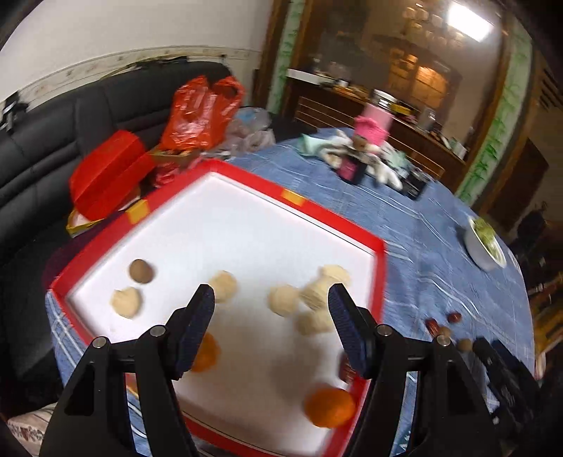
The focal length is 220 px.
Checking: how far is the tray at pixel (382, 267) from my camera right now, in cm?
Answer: 22.3 cm
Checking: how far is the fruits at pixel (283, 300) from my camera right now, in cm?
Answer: 17.3 cm
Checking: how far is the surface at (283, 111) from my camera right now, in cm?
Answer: 133.3 cm
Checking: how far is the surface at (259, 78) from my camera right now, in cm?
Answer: 133.3 cm
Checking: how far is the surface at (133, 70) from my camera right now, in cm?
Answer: 69.5 cm
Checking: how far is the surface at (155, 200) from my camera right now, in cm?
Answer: 21.2 cm
